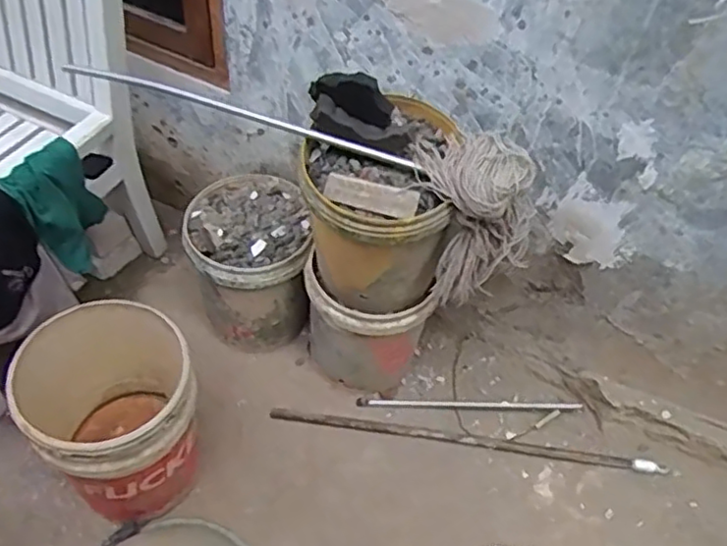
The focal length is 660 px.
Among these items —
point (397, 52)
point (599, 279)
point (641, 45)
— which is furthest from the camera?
point (599, 279)

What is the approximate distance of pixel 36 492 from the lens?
1549mm

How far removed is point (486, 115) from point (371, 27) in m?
0.298

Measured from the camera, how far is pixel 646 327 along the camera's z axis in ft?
5.063

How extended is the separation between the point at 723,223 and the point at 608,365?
53.8cm

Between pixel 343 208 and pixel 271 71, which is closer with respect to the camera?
pixel 343 208

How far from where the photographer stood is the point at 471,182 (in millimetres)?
1148

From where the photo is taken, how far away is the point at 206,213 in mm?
1626

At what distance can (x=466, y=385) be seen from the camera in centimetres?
180.5

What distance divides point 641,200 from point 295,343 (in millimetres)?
972

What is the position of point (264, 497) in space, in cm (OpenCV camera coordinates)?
(-23.7, 53.9, 158.1)

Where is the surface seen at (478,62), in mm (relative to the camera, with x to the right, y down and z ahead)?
(226, -412, 1288)

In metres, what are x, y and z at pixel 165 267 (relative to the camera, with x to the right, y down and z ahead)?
(-0.617, -0.017, 2.051)

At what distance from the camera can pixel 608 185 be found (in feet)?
4.351

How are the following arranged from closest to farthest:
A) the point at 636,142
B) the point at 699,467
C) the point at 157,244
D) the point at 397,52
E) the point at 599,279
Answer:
the point at 636,142 < the point at 397,52 < the point at 599,279 < the point at 699,467 < the point at 157,244

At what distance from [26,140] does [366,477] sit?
1.257 meters

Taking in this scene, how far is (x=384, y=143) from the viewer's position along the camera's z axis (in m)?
1.186

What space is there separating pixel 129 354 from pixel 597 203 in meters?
1.065

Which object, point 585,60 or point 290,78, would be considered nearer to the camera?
point 585,60

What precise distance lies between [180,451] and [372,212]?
0.652 meters

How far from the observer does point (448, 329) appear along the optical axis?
1.922m

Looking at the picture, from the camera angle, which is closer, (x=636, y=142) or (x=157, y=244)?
(x=636, y=142)

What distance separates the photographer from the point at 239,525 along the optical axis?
1.540 m
